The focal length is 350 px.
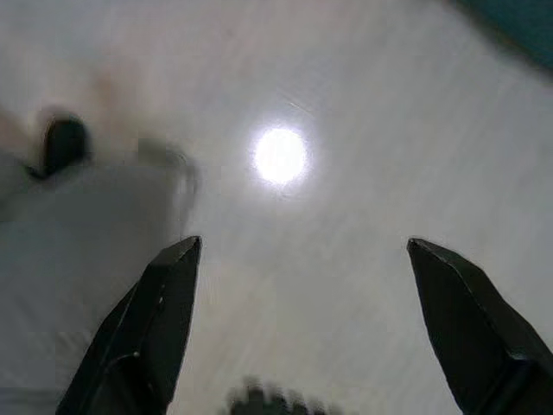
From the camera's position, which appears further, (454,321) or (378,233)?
(378,233)

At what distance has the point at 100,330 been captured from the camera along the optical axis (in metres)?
0.072

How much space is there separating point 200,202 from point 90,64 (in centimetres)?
27.6

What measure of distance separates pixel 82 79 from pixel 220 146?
23.7cm

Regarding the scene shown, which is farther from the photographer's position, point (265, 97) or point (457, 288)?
point (265, 97)

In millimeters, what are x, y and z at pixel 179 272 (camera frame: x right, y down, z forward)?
(-24, 18, 90)

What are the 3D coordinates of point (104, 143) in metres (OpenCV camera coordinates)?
(-0.277, -0.096, 0.573)

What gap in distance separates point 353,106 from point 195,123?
270mm

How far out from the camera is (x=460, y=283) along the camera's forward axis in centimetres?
8.3

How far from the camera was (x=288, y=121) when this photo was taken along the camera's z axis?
596 mm

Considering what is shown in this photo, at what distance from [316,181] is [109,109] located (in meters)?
0.363

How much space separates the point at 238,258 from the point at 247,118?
0.817 ft

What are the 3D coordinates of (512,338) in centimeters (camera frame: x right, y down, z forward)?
(4.7, 2.7, 6.9)

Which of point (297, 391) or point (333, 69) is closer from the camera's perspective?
point (333, 69)

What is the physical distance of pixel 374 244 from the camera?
658 millimetres

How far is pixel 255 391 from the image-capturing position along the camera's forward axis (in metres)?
0.692

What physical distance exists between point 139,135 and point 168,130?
4.8cm

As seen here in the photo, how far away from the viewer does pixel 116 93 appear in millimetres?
560

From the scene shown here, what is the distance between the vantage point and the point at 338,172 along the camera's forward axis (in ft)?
2.041

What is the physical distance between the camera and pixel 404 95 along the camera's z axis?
23.78 inches

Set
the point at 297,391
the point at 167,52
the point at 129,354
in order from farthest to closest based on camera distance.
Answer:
the point at 297,391 > the point at 167,52 > the point at 129,354

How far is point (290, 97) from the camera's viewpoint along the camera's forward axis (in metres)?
0.587

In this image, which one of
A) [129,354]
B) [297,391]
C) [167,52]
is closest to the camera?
[129,354]
